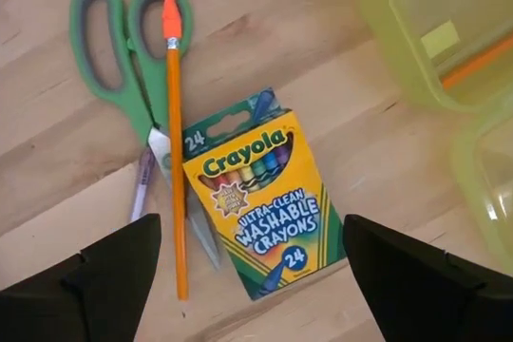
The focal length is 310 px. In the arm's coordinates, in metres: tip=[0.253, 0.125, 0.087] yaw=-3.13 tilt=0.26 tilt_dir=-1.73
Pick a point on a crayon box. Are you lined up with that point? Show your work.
Crayon box: at (263, 205)
Spot straight below the gripper: (238, 190)
Gap right in the image ≈ 0.016 m
Gap up in the image ≈ -0.010 m
Image right, in the arm's axes = (cos(yaw), sin(yaw)) = (cos(-3.13), sin(-3.13)) = (-1.000, -0.012)
Image up, in the arm's axes = (-sin(yaw), cos(yaw)) = (0.012, -1.000)
Move = gap right × image right + gap up × image up = 0.016 × (-1.000, -0.012) + (-0.010) × (0.012, -1.000) = (-0.016, 0.010) m
New position = tip + move = (0.253, 0.125) + (-0.016, 0.010) = (0.237, 0.135) m
Distance to move = √((-0.016)² + 0.010²) = 0.019 m
Lined up (within 0.02 m)? 0.019 < 0.02, so yes
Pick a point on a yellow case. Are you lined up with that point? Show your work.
Yellow case: at (458, 89)
Spot straight below the gripper: (238, 190)
Gap right in the image ≈ 0.151 m
Gap up in the image ≈ 0.065 m
Image right, in the arm's axes = (cos(yaw), sin(yaw)) = (cos(-3.13), sin(-3.13)) = (-1.000, -0.012)
Image up, in the arm's axes = (-sin(yaw), cos(yaw)) = (0.012, -1.000)
Move = gap right × image right + gap up × image up = 0.151 × (-1.000, -0.012) + 0.065 × (0.012, -1.000) = (-0.150, -0.067) m
New position = tip + move = (0.253, 0.125) + (-0.150, -0.067) = (0.103, 0.058) m
Distance to move = √((-0.150)² + (-0.067)²) = 0.164 m
Lined up (within 0.02 m)? 0.164 ≥ 0.02, so no
